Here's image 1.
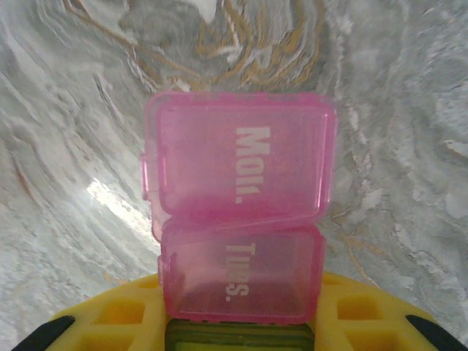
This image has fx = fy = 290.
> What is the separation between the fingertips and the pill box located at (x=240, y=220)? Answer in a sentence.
The pill box located at (x=240, y=220) sits 3.5cm from the gripper's fingertips.
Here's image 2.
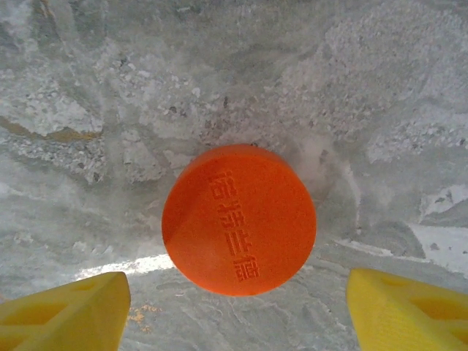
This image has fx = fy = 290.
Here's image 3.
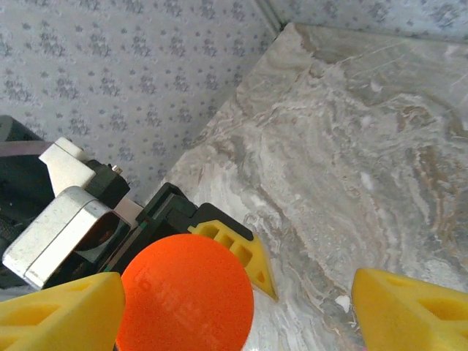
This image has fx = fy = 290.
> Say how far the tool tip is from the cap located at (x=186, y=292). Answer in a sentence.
Right now, the cap located at (x=186, y=292) is 1.9cm from the gripper tips.
